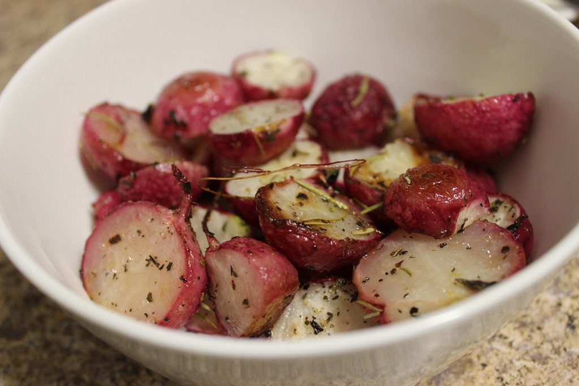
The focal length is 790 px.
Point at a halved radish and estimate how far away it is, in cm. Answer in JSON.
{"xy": [434, 269], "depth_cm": 18.6}
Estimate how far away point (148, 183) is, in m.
0.23
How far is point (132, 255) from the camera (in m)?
0.20
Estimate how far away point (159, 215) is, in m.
0.21
